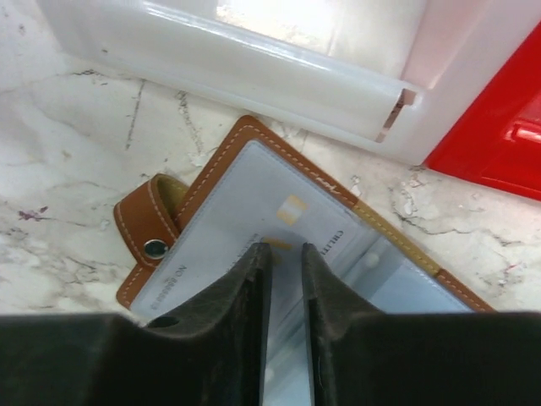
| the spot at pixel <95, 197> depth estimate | 165 mm |
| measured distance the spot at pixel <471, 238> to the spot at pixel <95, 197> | 162 mm |
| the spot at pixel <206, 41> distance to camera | 104 mm |
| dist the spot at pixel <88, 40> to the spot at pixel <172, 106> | 43 mm |
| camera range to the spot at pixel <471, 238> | 146 mm |
